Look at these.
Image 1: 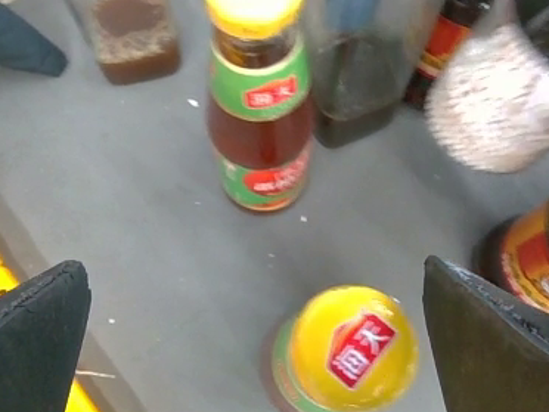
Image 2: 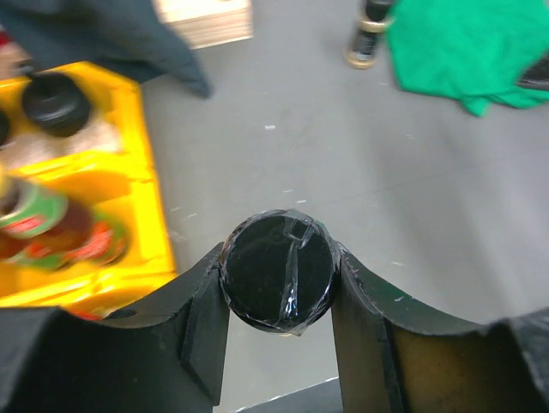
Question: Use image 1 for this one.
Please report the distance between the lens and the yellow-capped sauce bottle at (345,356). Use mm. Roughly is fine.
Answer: 146 millimetres.

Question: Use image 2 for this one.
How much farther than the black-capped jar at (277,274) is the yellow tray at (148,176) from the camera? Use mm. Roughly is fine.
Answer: 258 millimetres.

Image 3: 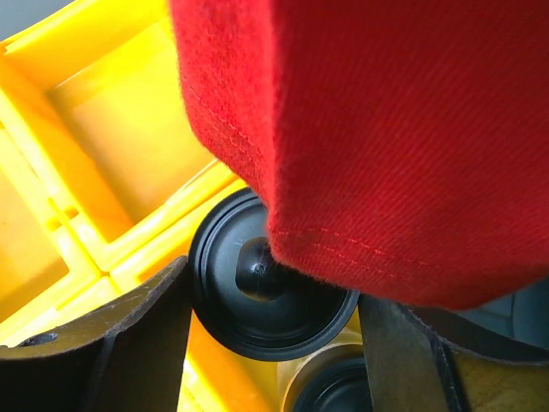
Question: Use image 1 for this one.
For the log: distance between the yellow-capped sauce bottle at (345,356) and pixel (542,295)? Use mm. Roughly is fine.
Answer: 172 millimetres.

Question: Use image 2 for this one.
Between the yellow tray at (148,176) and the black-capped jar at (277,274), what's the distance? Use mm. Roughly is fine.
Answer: 301 millimetres.

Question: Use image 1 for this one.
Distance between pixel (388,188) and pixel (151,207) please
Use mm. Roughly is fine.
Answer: 148 millimetres.

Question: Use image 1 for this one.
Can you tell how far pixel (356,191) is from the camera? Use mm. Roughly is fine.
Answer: 362 millimetres.

